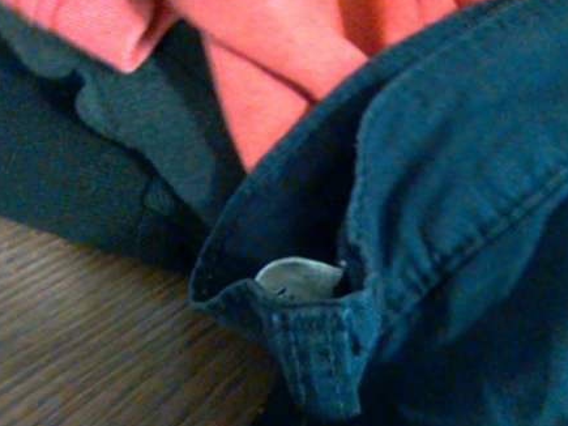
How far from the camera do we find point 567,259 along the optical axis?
0.265ft

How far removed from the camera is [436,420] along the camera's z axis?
7.6 cm

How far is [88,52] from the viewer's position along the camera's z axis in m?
0.105

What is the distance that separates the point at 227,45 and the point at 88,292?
2.80 inches

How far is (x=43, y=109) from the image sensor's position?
0.390ft

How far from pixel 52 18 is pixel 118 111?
22 millimetres

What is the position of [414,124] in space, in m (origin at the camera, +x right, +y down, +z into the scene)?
(0.029, -0.019, 0.090)

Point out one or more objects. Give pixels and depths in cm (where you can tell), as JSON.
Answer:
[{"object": "pale label", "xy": [298, 280]}, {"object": "navy garment", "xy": [539, 209], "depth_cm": 8.5}, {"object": "red garment", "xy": [291, 51], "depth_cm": 9.0}]

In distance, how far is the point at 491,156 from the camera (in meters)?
0.088

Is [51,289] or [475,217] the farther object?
[51,289]

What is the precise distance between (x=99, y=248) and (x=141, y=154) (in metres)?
0.028

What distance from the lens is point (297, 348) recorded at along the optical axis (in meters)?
0.066

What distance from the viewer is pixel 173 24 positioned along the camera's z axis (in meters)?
0.103

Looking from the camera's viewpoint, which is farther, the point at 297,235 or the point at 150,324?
the point at 150,324

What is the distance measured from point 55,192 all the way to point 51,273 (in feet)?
0.067

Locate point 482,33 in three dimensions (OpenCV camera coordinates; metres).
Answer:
(0.047, -0.043, 0.096)

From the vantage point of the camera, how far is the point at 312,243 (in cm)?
9.3
